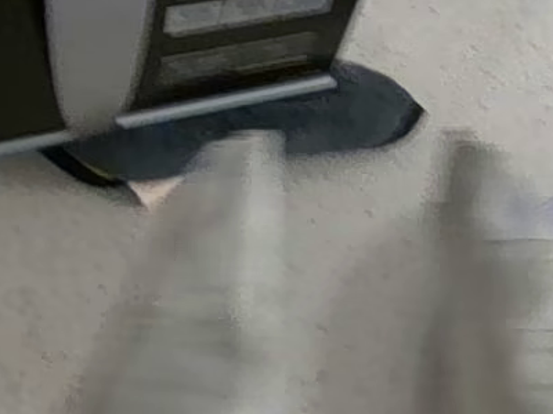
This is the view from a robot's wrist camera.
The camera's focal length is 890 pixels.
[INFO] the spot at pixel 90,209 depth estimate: 0.380 m
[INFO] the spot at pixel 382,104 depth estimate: 0.422 m
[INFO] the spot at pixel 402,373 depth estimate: 0.375 m
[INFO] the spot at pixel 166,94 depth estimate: 0.351 m
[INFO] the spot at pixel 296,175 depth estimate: 0.412 m
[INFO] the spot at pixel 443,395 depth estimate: 0.374 m
